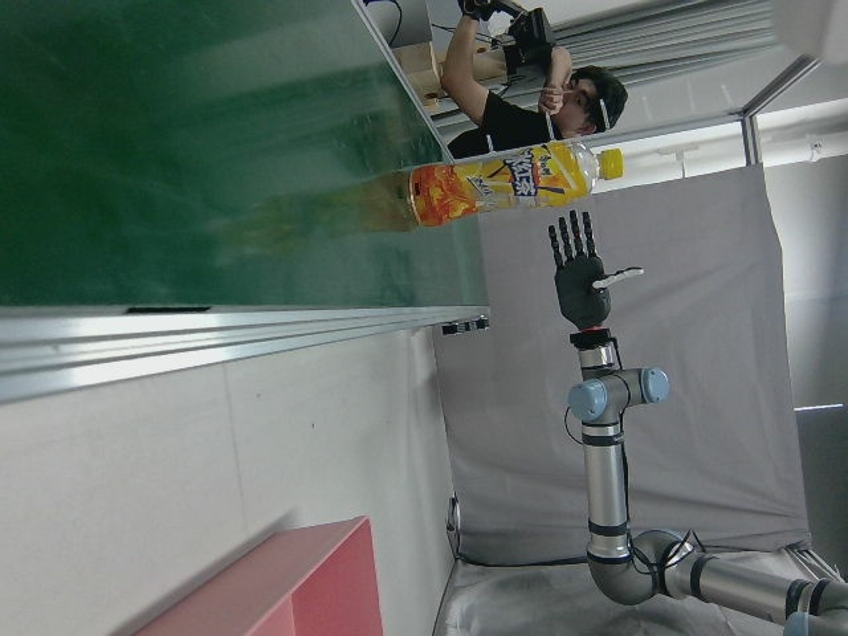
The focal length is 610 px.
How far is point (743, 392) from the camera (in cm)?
160.4
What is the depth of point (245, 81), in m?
0.267
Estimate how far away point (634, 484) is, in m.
1.671
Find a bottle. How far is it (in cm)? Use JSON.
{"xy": [554, 172], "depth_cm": 65.7}
